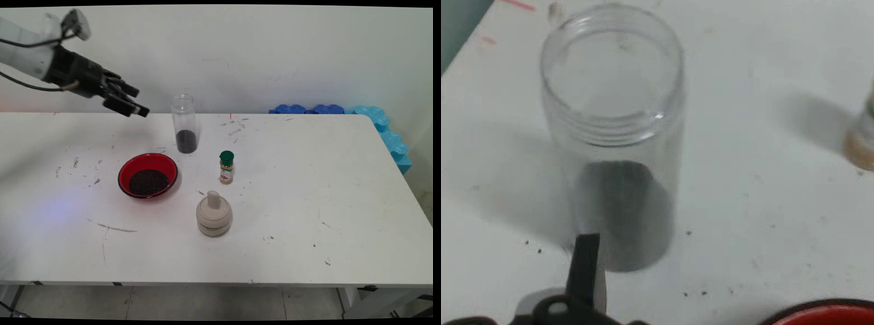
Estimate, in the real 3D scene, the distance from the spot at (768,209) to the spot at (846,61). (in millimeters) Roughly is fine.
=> ~139 mm
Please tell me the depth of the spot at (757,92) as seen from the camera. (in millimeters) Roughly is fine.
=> ~489 mm
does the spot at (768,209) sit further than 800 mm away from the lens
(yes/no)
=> no
